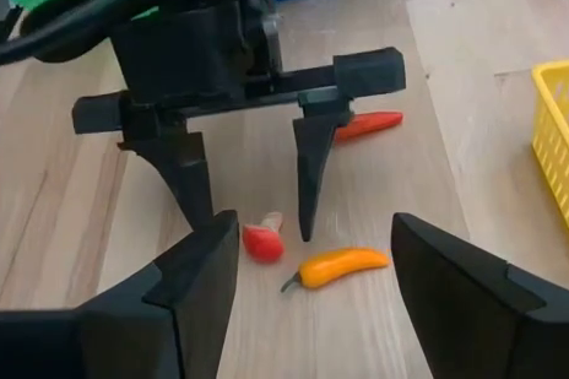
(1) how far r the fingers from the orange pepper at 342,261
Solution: It measures 4.9 in.
